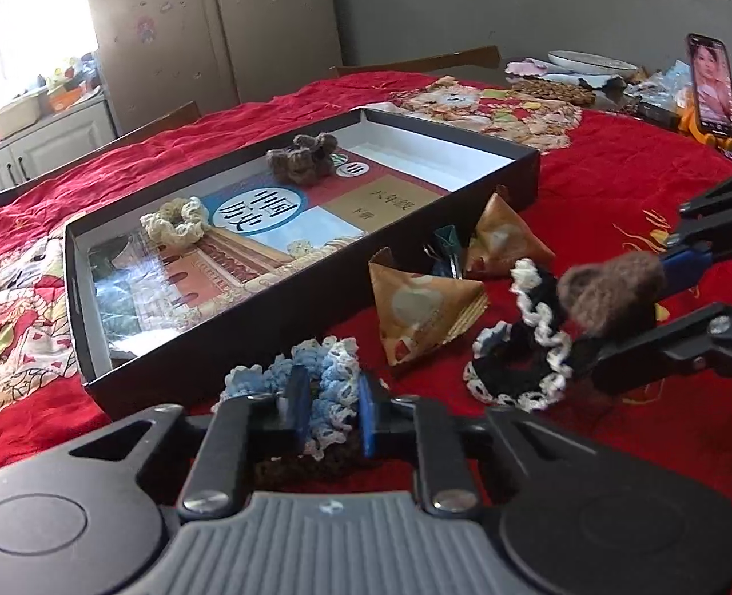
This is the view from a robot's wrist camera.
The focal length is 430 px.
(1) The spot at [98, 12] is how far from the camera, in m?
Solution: It's about 0.918m away.
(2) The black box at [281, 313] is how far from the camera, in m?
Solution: It's about 0.193m away.
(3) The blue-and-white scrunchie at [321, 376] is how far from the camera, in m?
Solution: It's about 0.147m away.
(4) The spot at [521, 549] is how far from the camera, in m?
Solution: It's about 0.050m away.
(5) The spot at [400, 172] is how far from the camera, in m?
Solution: It's about 0.352m away.
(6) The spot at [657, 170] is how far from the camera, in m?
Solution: It's about 0.335m away.
